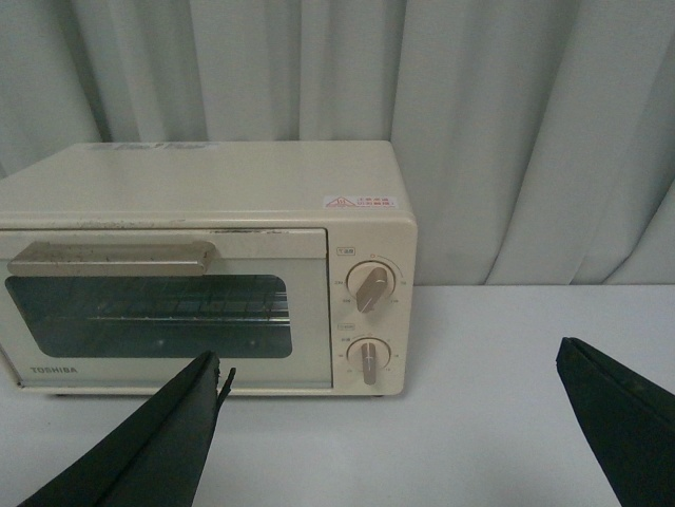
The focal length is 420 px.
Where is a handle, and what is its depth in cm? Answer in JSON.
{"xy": [111, 256], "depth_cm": 28.3}
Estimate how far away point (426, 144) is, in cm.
45.5
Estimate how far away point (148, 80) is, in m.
0.424
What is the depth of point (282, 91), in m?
0.435
